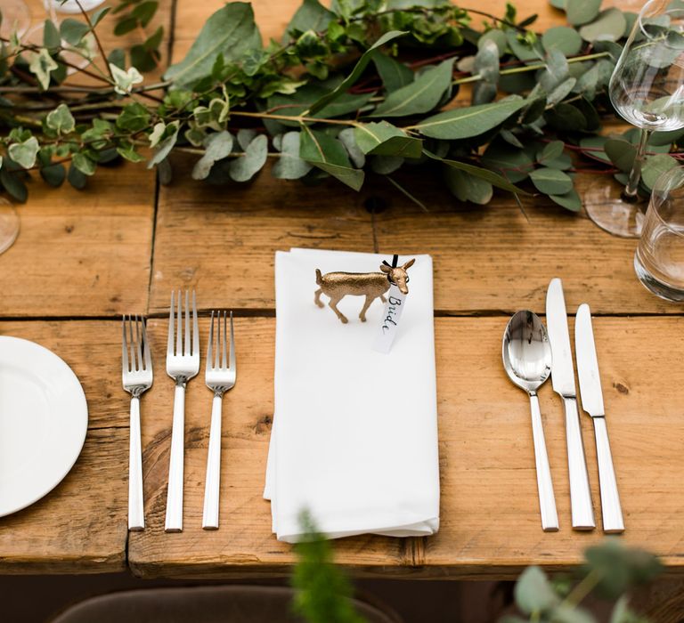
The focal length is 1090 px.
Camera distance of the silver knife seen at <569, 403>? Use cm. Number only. 86.4
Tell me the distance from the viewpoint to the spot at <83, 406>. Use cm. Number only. 85.0
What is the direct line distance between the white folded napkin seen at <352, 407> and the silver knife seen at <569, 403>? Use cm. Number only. 17.4
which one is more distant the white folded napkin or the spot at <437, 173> spot at <437, 173>
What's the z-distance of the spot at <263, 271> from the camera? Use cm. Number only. 94.3
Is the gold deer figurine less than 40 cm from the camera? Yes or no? no
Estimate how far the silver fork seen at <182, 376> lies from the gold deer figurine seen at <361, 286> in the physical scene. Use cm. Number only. 16.2
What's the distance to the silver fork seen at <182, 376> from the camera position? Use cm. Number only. 87.6
